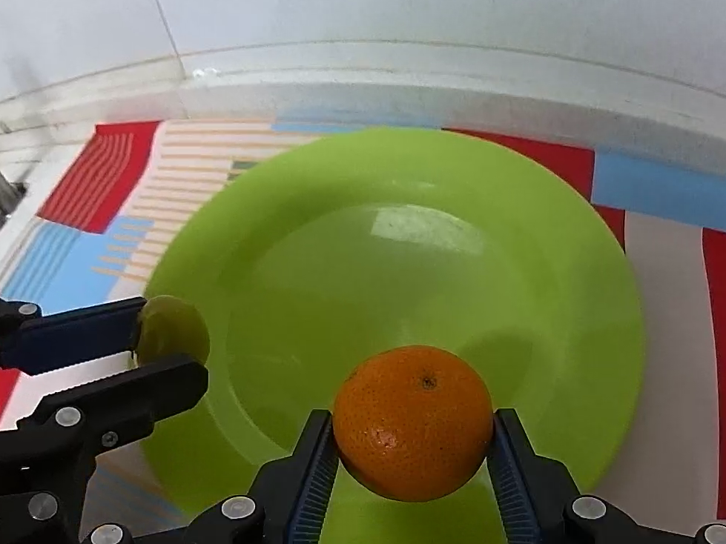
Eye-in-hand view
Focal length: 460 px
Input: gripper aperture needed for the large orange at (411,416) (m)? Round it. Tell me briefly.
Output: The large orange at (411,416) measures 0.04 m across.
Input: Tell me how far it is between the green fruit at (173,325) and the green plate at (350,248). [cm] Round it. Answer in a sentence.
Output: The distance of the green fruit at (173,325) from the green plate at (350,248) is about 10 cm.
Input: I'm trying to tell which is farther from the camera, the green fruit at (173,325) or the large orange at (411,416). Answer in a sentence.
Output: Seen from the camera, of the green fruit at (173,325) and the large orange at (411,416) the further one is the green fruit.
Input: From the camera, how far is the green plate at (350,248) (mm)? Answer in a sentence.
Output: The camera is separated from the green plate at (350,248) by 211 mm.
